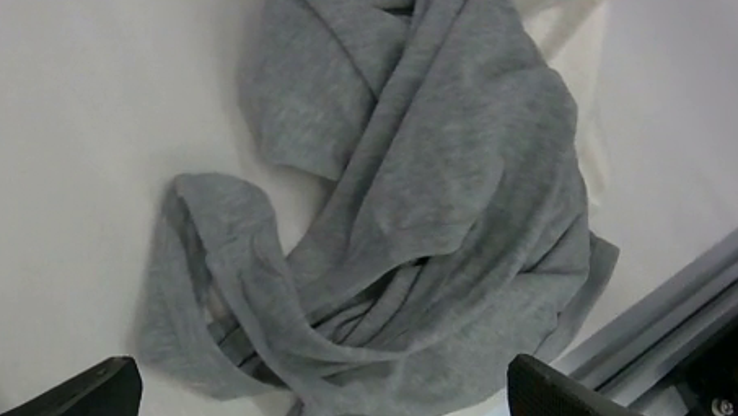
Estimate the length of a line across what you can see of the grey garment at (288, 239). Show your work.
Actual size ≈ 24.1 cm
Endpoints: (140, 340), (545, 65)
Apparent size = √((545 - 140)² + (340 - 65)²) = 490 px
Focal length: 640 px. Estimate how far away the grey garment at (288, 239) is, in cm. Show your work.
Depth = focal length · actual size / apparent size = 640 · 24.1 / 490 = 31.5 cm
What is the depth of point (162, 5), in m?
0.356
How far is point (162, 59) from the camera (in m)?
0.351
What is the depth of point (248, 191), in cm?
33.7
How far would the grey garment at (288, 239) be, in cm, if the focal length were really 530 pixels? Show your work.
Depth = focal length · actual size / apparent size = 530 · 24.1 / 490 = 26.1 cm
